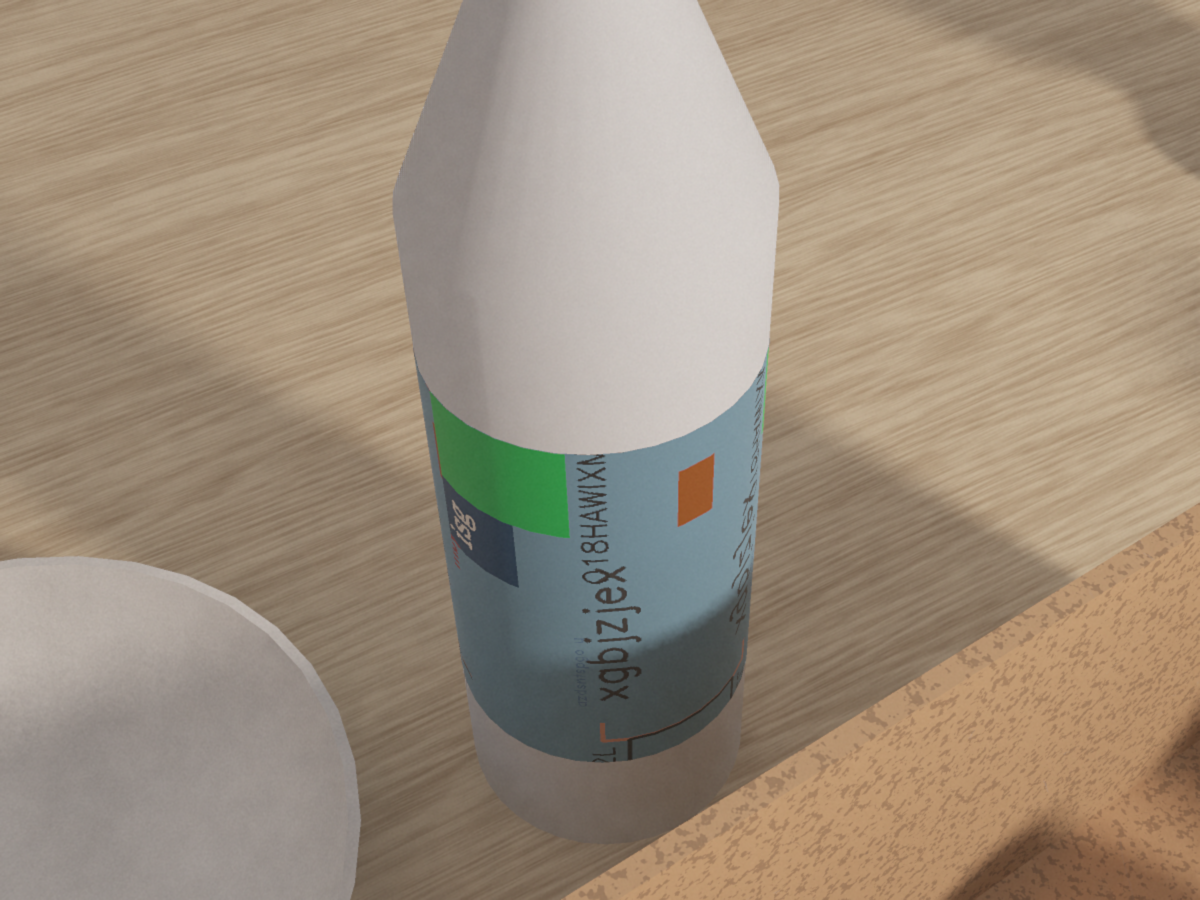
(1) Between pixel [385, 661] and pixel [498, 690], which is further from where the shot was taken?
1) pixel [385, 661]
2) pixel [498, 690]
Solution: 1)
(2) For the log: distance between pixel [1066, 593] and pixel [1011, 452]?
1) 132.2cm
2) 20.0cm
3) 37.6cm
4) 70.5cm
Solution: 2)
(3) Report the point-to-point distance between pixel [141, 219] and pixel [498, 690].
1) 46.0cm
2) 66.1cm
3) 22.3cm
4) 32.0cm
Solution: 4)
